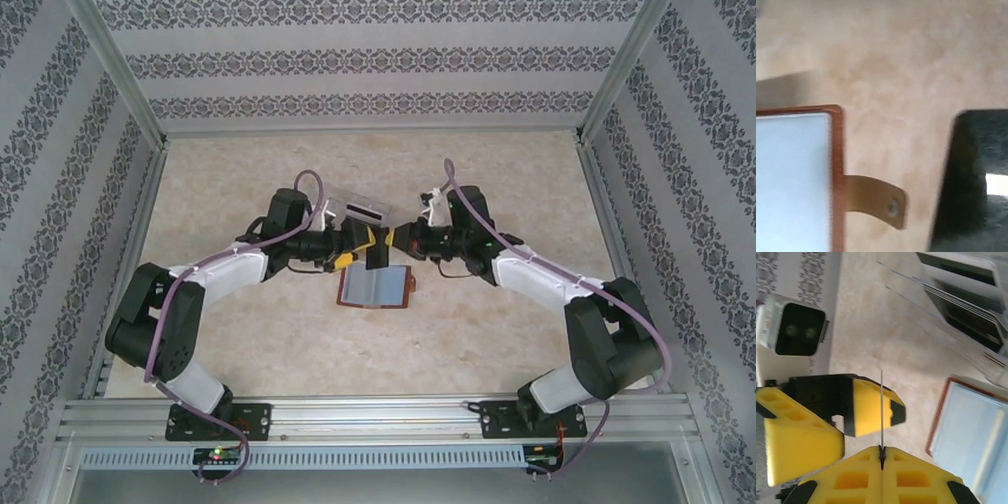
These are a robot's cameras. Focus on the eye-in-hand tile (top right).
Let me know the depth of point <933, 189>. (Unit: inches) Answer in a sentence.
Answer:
Point <933, 189> is at a depth of 15.2 inches.
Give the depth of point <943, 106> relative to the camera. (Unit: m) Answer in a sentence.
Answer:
The depth of point <943, 106> is 0.388 meters.
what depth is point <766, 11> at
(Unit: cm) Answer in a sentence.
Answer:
In camera coordinates, point <766, 11> has a depth of 20.7 centimeters.
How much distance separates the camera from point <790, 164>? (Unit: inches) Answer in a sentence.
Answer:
The distance from the camera to point <790, 164> is 8.3 inches.
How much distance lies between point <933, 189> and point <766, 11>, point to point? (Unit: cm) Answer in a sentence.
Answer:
The distance from point <933, 189> to point <766, 11> is 23.7 centimeters.
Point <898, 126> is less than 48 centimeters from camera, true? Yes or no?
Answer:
yes
